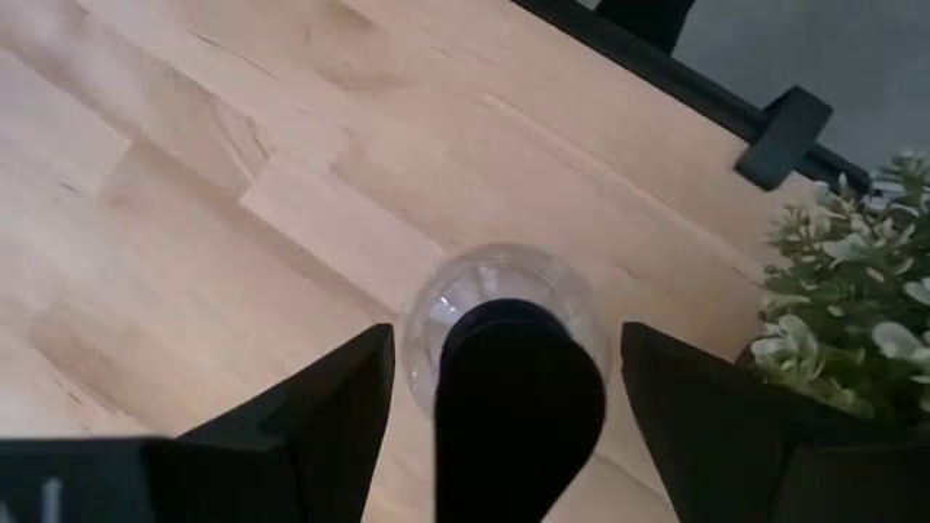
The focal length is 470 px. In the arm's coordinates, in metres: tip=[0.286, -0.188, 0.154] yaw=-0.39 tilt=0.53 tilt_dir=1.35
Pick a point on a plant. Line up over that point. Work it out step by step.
Plant: pixel (840, 349)
Spot straight below the gripper: (517, 348)
Error right in the picture ≈ 0.079 m
Error up in the picture ≈ -0.001 m
Picture right, in the arm's axes = (cos(yaw), sin(yaw)) = (cos(-0.39), sin(-0.39)) = (0.925, -0.380)
Picture up, in the arm's axes = (-sin(yaw), cos(yaw)) = (0.380, 0.925)
Move = error right · picture right + error up · picture up = 0.079 · (0.925, -0.380) + (-0.001) · (0.380, 0.925) = (0.073, -0.031) m
Goal = tip + move = (0.286, -0.188) + (0.073, -0.031) = (0.359, -0.219) m
Distance to move = √(0.073² + (-0.031)²) = 0.079 m
Lined up before the move (within 0.02 m)? 0.079 ≥ 0.02, so no
